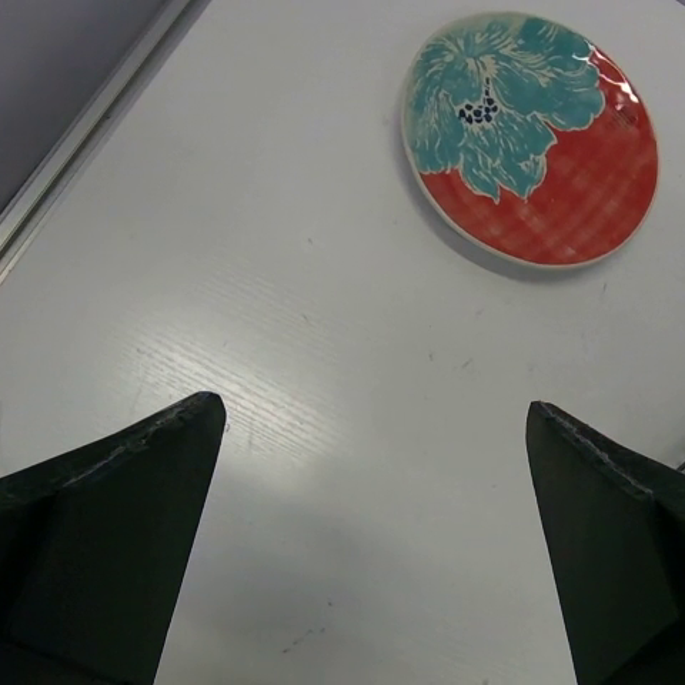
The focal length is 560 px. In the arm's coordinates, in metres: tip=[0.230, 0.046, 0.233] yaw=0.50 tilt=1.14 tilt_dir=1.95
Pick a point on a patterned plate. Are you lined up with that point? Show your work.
Patterned plate: at (528, 132)
Spot straight below the gripper: (298, 453)
Gap right in the picture: about 0.165 m
Gap up in the picture: about 0.252 m
Picture right, in the arm's axes = (cos(yaw), sin(yaw)) = (cos(0.50), sin(0.50)) = (0.878, 0.479)
Picture up, in the arm's axes = (-sin(yaw), cos(yaw)) = (-0.479, 0.878)
Move = gap right * picture right + gap up * picture up = 0.165 * (0.878, 0.479) + 0.252 * (-0.479, 0.878) = (0.024, 0.300) m
Goal = tip + move = (0.230, 0.046) + (0.024, 0.300) = (0.254, 0.346) m
Distance to move = sqrt(0.024^2 + 0.300^2) = 0.301 m
Lined up (within 0.02 m)? 0.301 >= 0.02, so no
